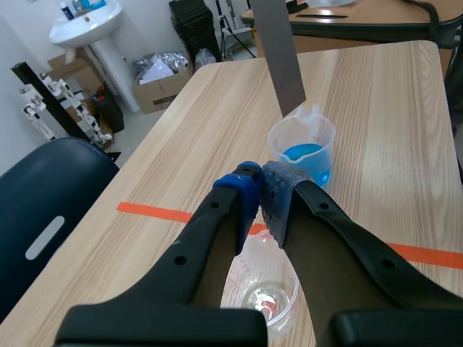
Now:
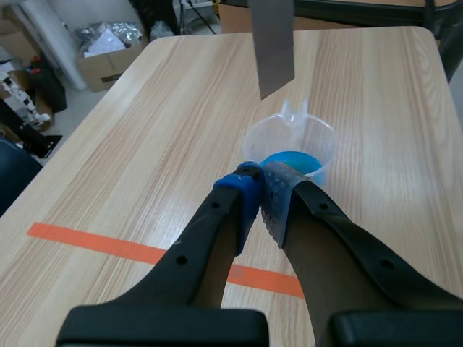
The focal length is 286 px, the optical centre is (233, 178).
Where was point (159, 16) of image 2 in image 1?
[203, 44]
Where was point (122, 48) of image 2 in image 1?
[171, 74]
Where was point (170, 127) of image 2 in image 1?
[215, 133]
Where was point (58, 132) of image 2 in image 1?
[117, 149]
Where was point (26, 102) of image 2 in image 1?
[93, 124]
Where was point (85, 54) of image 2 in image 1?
[140, 81]
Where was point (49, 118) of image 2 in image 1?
[111, 137]
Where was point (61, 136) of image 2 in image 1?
[119, 152]
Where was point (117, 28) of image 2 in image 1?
[167, 57]
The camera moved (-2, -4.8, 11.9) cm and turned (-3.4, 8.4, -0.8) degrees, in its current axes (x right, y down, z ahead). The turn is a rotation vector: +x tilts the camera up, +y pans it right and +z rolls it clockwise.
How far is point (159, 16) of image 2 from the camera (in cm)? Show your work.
Match in image 1: (203, 44)
Lens distortion: small
Without the rotation = (203, 44) rotated by (3.4, -8.4, 0.8) degrees = (160, 18)
Shift in y = 18 - 16 = 2 px, too small to triangulate
Depth by eye: about 202.5 cm
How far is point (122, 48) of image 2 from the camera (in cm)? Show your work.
Match in image 1: (171, 74)
Lens distortion: small
Without the rotation = (171, 74) rotated by (3.4, -8.4, 0.8) degrees = (125, 48)
Shift in x = 125 - 122 = 3 px, too small to triangulate
Depth by eye: about 193.1 cm
